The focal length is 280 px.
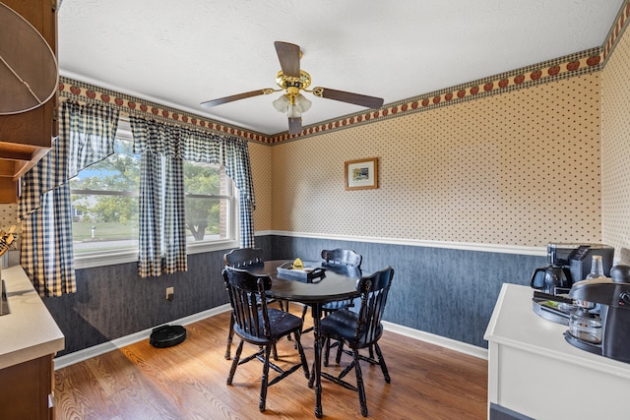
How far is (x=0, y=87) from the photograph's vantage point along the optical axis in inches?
34.1

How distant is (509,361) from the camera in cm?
106

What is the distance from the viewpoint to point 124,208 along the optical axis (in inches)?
113

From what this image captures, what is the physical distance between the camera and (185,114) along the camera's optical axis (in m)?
3.29

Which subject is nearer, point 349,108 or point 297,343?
point 297,343

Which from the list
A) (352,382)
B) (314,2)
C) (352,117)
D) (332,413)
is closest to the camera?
(314,2)

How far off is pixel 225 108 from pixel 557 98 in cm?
310

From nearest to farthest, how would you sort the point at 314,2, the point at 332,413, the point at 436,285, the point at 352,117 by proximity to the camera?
the point at 314,2 → the point at 332,413 → the point at 436,285 → the point at 352,117

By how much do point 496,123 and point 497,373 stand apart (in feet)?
7.04

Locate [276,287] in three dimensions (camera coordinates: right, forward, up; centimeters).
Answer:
(-28, 206, -57)

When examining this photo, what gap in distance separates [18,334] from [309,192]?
311 cm

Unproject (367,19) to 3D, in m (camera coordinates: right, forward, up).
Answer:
(0.32, 1.72, 1.16)

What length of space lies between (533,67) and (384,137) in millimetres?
1363

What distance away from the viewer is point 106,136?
2.57 m

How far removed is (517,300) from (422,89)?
207cm

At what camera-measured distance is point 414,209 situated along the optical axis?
9.64ft

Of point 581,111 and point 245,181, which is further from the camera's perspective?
point 245,181

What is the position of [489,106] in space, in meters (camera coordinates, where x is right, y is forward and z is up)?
(1.55, 2.50, 0.91)

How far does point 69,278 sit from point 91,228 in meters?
0.50

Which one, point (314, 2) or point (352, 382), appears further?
point (352, 382)

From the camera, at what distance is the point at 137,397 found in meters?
2.01

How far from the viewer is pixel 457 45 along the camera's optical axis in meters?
2.01

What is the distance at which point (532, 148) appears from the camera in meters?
2.31
